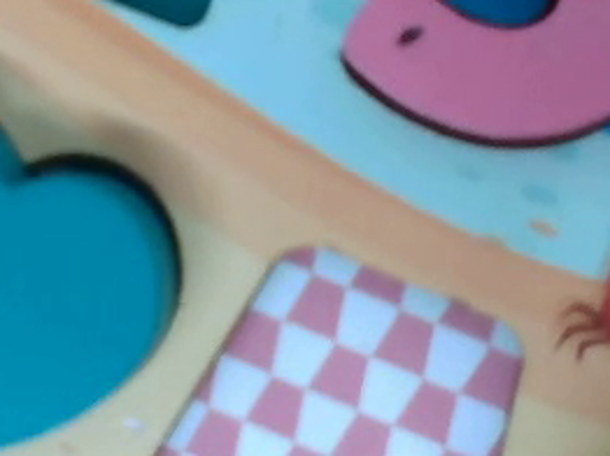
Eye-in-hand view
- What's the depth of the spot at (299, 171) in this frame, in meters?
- Around 0.095 meters.
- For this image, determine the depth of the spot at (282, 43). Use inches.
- Around 3.7 inches.
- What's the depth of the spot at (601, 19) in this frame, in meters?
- Around 0.089 meters.
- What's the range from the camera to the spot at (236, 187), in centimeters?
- Around 9.5 centimeters.
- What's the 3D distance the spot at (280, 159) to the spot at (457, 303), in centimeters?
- Around 1.6 centimeters.
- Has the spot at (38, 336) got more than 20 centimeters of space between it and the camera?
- Nope.
